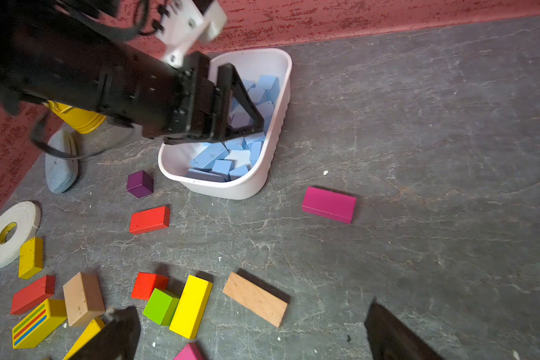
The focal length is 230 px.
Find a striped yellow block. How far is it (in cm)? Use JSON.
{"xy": [37, 322], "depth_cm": 31.3}
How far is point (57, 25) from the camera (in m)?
0.15
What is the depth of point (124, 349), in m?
0.09
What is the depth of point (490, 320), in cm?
21.2
